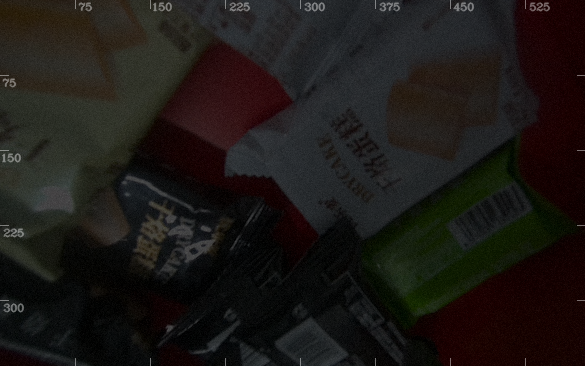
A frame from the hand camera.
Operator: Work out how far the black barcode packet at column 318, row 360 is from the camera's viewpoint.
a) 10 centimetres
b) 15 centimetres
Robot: a) 10 centimetres
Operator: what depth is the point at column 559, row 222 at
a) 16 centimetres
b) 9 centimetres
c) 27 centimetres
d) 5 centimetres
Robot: b) 9 centimetres
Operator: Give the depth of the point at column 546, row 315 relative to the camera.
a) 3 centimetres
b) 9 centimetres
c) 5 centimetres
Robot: b) 9 centimetres
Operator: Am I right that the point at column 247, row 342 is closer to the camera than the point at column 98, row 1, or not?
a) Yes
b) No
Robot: b) No
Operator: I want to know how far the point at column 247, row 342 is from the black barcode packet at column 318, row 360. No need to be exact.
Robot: 3 centimetres.
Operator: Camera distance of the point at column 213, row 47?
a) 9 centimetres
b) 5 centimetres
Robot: a) 9 centimetres
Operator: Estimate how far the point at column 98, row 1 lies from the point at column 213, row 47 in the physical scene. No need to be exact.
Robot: 3 centimetres.
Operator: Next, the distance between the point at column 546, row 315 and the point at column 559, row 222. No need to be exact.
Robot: 3 centimetres.
